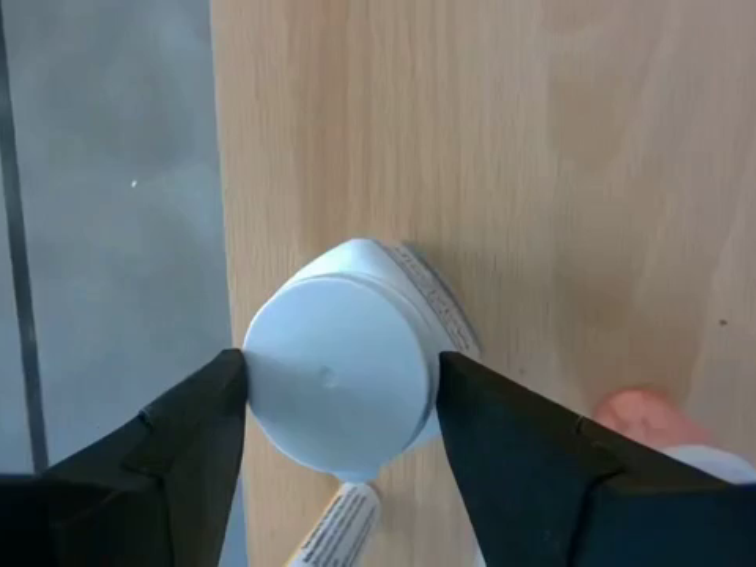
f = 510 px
Against the pink bottle located at (649, 424), is the white jar located at (339, 378) nearer to or farther from the camera? Reply closer or farther.
closer
Does the pink bottle located at (649, 424) lie to the left of the claw here?
no
To end up at the pink bottle located at (649, 424), should the white jar located at (339, 378) be nudged left or right?
right
